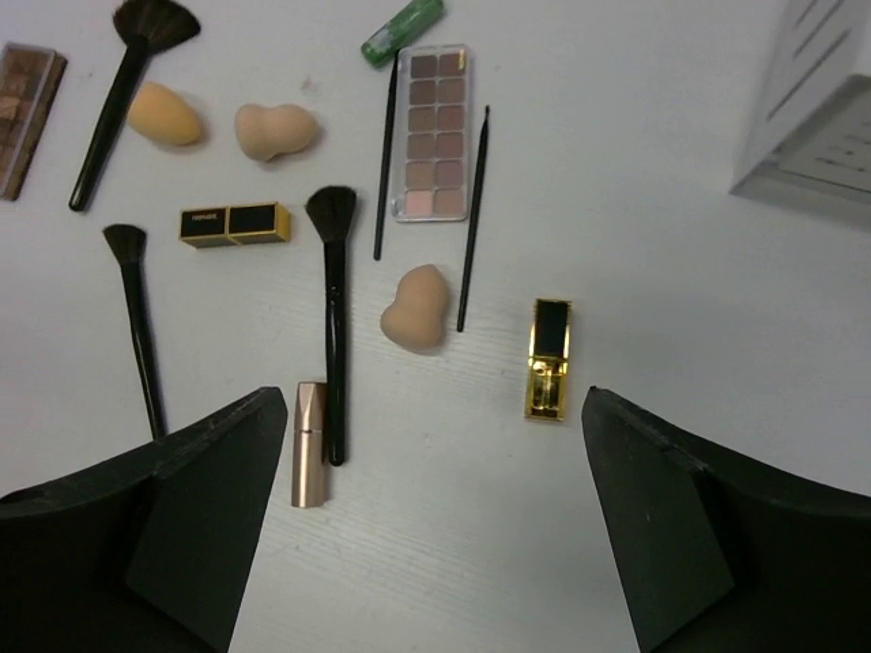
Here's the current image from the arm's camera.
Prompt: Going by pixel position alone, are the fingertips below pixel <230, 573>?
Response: Nope.

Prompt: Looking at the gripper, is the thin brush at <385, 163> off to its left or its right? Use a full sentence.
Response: Compared with the jaws, the thin brush at <385, 163> is off to the left.

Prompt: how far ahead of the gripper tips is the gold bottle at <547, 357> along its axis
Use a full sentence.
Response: For the fingertips to be even with the gold bottle at <547, 357>, the arm must advance 0.116m.

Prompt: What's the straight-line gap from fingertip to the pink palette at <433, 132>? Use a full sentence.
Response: Right now, the pink palette at <433, 132> is 0.279m from the gripper tips.

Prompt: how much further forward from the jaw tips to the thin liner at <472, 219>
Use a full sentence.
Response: The along-axis distance from the fingertips to the thin liner at <472, 219> works out to 0.212m.

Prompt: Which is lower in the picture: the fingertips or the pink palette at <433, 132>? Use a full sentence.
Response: The fingertips are lower in the picture.

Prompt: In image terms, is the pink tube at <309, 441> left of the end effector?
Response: yep

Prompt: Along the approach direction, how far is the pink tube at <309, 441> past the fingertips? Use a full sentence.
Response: Ignoring sideways offset, the pink tube at <309, 441> is ahead of the fingertips along the gripper's pointing direction by 0.087m.

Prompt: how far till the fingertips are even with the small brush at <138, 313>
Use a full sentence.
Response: The remaining forward travel before the fingers are even with the small brush at <138, 313> is 0.176m.

